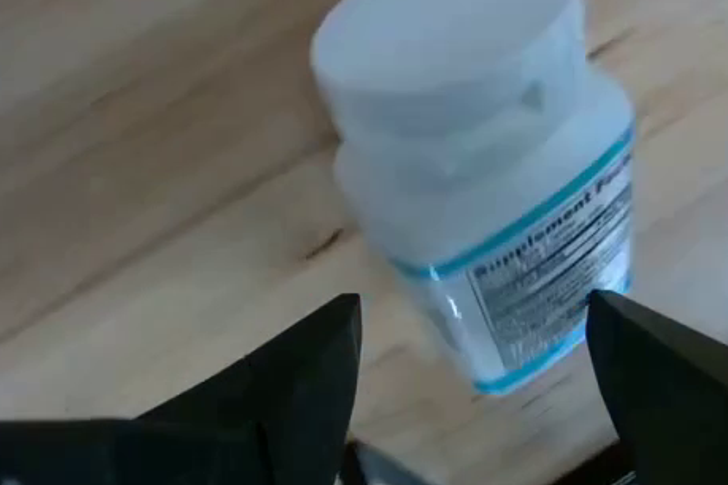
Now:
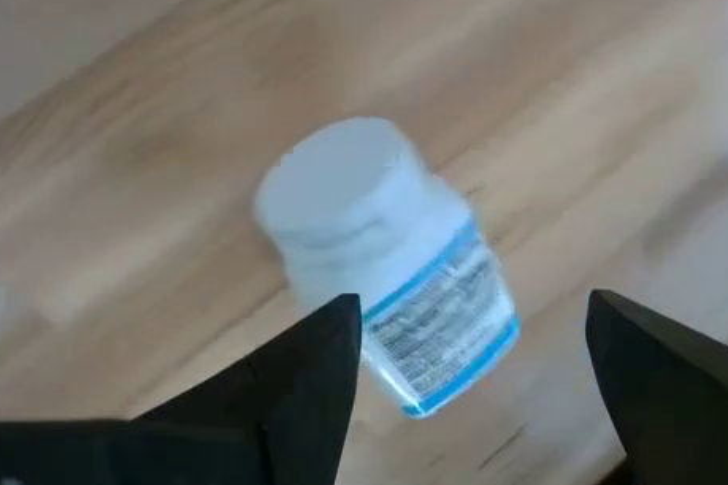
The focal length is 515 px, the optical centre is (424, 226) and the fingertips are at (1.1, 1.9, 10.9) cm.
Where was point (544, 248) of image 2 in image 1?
[674, 146]
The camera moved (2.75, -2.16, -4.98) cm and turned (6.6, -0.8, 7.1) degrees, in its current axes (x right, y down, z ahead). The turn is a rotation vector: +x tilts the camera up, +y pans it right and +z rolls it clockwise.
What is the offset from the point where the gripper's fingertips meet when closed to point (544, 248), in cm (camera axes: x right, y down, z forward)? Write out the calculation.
In image 1: (674, 146)
Lens distortion: small
Without the rotation = (674, 146) rotated by (-6.6, 0.8, -7.1) degrees = (671, 175)
Shift in x = 671 - 544 = 127 px
Pixels from centre = 671 - 424 = 247 px
Depth = (focal length * move right - pixels from centre * move ahead) / shift = (515 * 2.75 - 247 * (-4.98)) / 127 = (1416.25 - (-1230.06)) / 127 = 2646.31 / 127 = 20.8 cm
Right of the camera = (x - centre x) * depth / focal length = (544 - 424) * 20.8 / 515 = 4.8 cm
Down from the camera = (y - centre y) * depth / focal length = (248 - 226) * 20.8 / 515 = 0.9 cm
From the fingertips = (right, down, depth) - fingertips = (4.8, 0.9, 20.8) - (1.1, 1.9, 10.9) = (3.7, -1.0, 9.9) cm
Is that point where the fingertips would close? no
